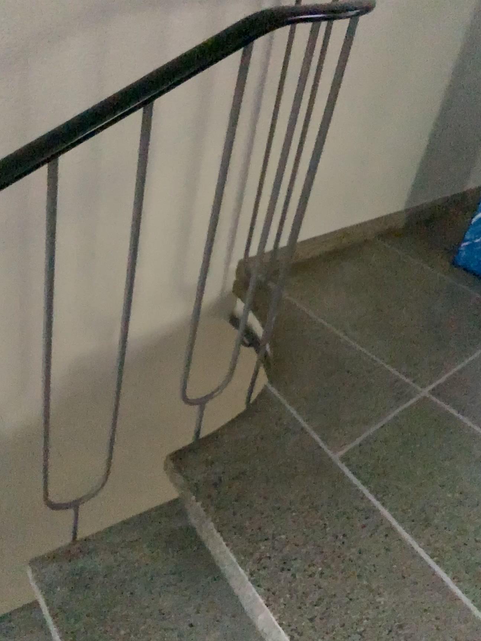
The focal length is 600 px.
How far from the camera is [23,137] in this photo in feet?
3.96

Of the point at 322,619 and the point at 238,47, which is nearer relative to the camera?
the point at 238,47

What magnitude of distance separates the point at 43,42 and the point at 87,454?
4.18ft

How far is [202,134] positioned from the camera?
1.56 metres

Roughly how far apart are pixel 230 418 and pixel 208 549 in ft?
1.13

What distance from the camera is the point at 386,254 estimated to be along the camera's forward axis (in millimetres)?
2374

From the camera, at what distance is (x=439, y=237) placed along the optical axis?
261 cm

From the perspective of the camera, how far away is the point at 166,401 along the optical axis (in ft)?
6.86

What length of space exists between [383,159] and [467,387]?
3.17 feet

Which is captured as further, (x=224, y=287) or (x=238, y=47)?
(x=224, y=287)

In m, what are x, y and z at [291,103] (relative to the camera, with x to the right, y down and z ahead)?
(0.09, -0.39, 1.07)

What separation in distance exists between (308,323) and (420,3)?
112 cm

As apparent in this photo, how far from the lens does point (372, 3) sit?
4.11ft

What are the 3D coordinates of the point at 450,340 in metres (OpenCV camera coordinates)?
(0.68, 0.06, 1.93)

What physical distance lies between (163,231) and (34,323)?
17.1 inches

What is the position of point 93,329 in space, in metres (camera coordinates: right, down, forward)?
(-0.41, 0.02, 1.69)

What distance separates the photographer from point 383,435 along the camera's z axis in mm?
1518

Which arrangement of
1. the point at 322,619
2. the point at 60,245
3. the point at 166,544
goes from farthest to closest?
1. the point at 60,245
2. the point at 166,544
3. the point at 322,619

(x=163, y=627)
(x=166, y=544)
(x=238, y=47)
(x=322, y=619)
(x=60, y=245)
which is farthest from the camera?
(x=60, y=245)

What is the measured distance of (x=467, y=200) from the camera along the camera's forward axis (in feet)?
9.62

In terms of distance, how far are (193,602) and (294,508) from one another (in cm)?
28

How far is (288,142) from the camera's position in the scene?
1347 mm

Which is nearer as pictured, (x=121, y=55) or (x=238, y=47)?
(x=238, y=47)
